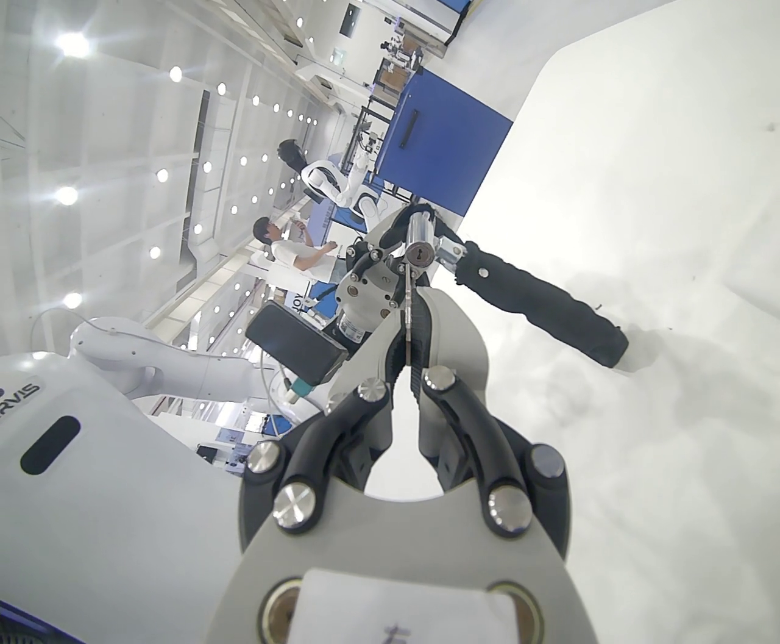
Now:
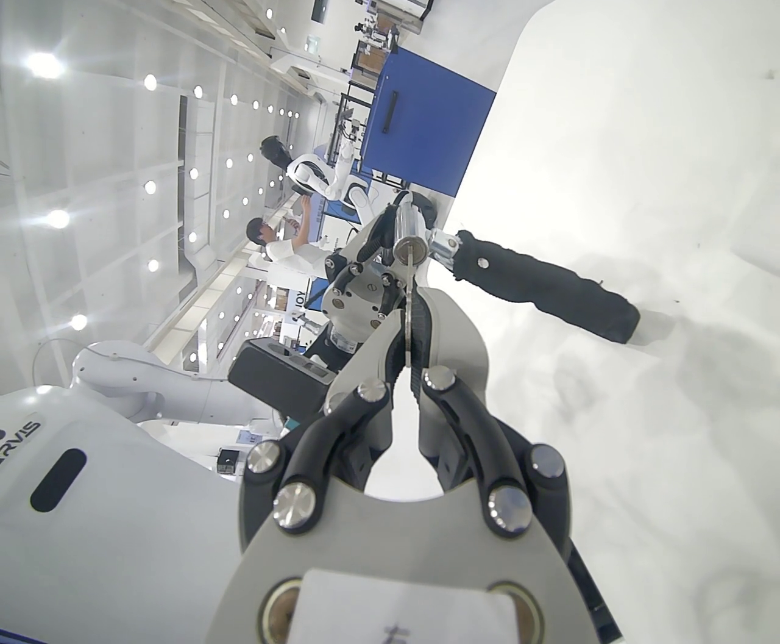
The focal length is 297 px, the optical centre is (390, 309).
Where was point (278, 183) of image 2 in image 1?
[289, 185]
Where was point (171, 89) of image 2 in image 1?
[195, 83]
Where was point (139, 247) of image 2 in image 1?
[143, 233]
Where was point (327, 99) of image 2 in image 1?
[346, 110]
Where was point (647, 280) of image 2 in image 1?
[642, 307]
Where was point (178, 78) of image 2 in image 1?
[203, 72]
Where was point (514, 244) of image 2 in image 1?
[515, 261]
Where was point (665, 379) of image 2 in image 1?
[653, 400]
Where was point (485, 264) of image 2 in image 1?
moved
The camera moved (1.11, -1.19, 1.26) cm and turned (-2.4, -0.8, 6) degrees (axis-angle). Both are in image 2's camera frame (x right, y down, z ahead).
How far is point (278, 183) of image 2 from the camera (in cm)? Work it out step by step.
Same point in image 1: (289, 185)
Lens distortion: small
Without the rotation = (289, 185) rotated by (2.4, 0.8, -6) degrees = (279, 182)
Disparity in x = 279 − 278 = 1 px, too small to triangulate
Depth by eye ≈ 654.2 cm
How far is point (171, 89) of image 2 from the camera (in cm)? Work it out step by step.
Same point in image 1: (195, 83)
Lens distortion: too large to triangulate
Depth by eye ≈ 388.6 cm
